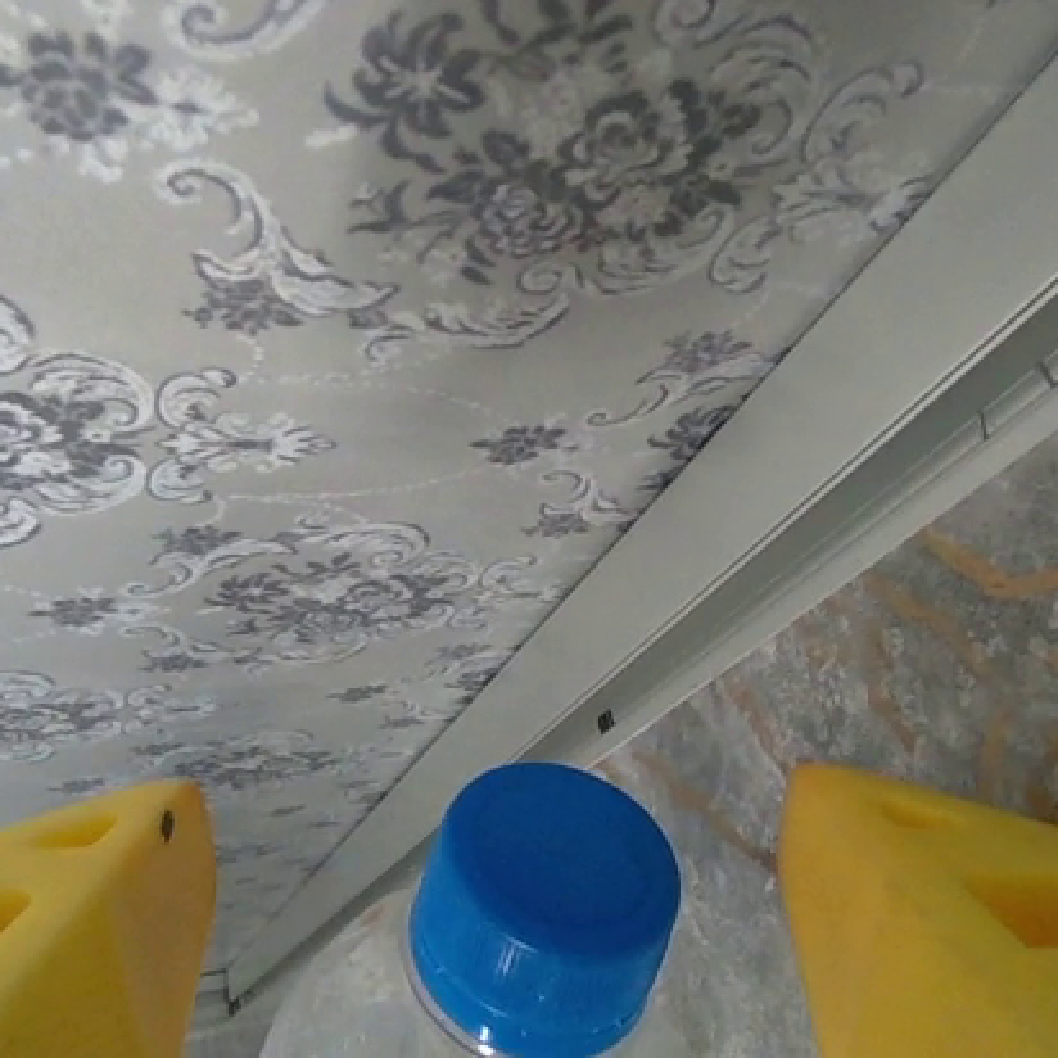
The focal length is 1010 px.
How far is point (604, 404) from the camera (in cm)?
15.2
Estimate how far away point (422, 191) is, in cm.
10.8
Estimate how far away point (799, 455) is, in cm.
13.7
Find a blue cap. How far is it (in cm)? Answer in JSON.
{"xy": [548, 897], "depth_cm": 10.6}
